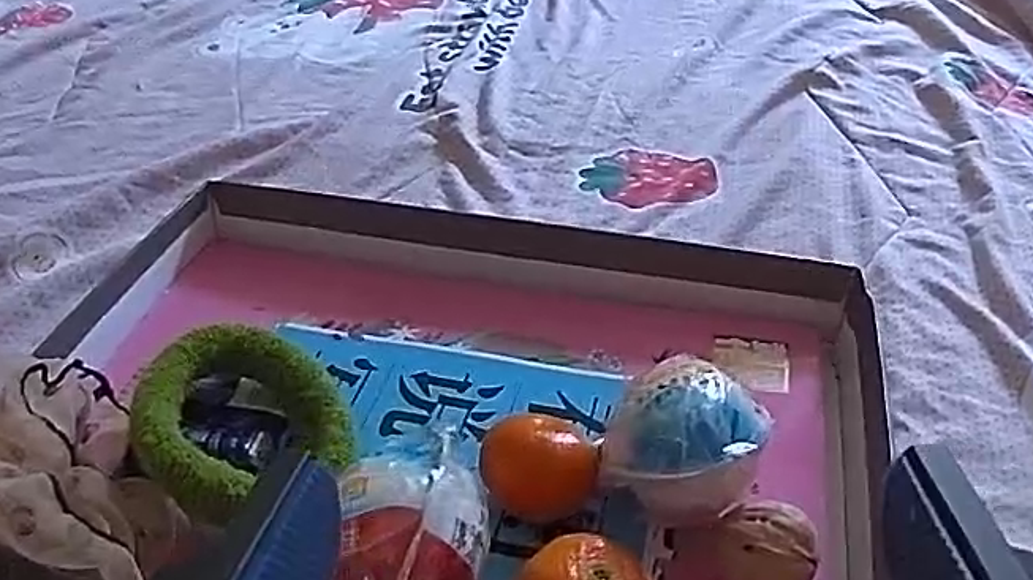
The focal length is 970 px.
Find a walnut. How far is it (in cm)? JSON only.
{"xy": [766, 547], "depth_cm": 27.2}
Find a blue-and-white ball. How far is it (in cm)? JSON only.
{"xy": [687, 433], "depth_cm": 27.6}
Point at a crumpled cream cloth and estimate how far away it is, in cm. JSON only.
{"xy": [43, 497], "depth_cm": 23.1}
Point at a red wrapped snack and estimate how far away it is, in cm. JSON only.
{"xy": [399, 552], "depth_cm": 23.4}
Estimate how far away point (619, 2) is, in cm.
70.0
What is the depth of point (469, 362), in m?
0.376
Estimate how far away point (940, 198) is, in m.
0.512
